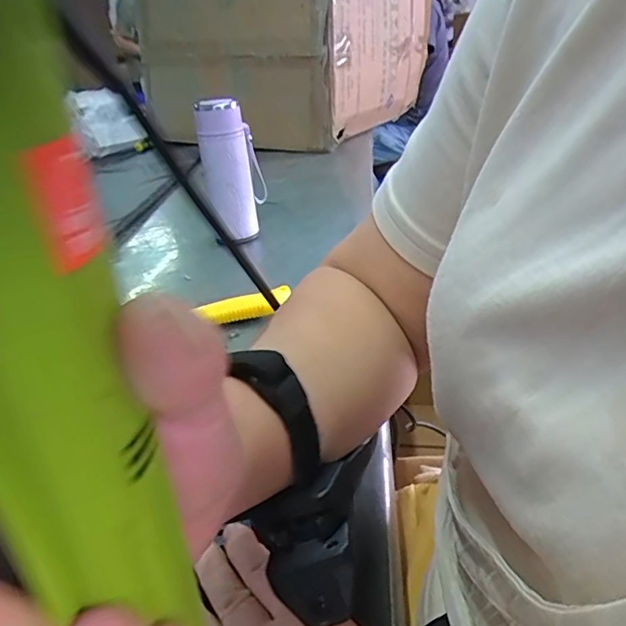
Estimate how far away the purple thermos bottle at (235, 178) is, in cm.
80.9
